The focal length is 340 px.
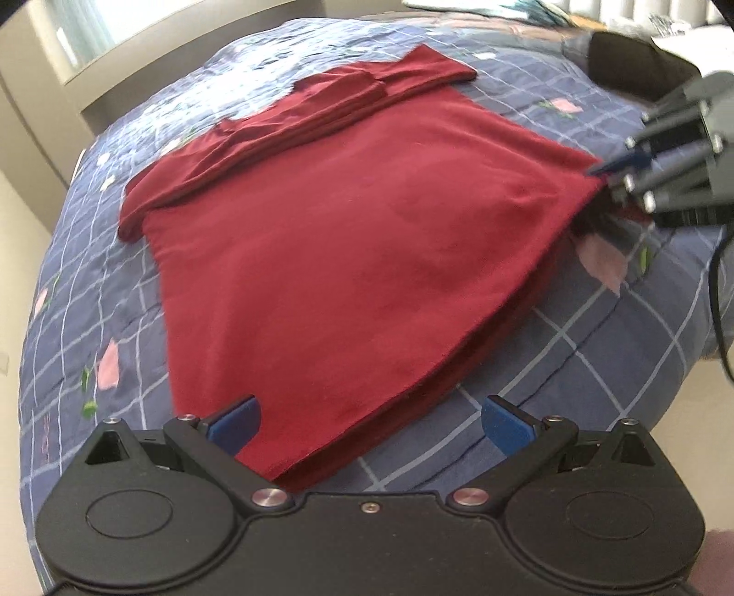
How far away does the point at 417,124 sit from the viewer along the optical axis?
31.8cm

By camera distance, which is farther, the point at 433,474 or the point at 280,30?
the point at 280,30

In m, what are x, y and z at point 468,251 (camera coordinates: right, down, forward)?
(0.065, -0.043, 0.223)

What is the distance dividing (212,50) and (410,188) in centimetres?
194.9

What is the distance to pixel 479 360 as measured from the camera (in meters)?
0.187

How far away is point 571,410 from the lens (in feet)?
0.529

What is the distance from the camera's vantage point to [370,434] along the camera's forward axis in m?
0.176

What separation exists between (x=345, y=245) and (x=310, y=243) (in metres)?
0.029

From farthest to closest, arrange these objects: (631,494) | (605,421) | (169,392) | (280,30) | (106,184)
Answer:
1. (280,30)
2. (106,184)
3. (169,392)
4. (605,421)
5. (631,494)

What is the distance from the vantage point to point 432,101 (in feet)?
1.120

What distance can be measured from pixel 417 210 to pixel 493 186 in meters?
0.065

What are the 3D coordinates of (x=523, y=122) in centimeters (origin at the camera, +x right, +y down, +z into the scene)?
(17.2, -21.8, 31.6)

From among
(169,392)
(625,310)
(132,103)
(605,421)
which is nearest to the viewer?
(605,421)

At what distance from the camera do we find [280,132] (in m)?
0.344

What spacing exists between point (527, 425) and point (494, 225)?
0.544 ft

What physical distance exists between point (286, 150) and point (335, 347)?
26.1 cm

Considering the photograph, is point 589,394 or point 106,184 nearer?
point 589,394

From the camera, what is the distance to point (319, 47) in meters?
0.636

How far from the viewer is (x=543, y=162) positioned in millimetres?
260

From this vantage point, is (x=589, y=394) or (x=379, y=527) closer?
(x=379, y=527)

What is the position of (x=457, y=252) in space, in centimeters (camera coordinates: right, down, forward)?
(5.8, -4.2, 22.4)

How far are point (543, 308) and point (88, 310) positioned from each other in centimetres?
42.9

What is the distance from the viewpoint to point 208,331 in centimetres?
22.2
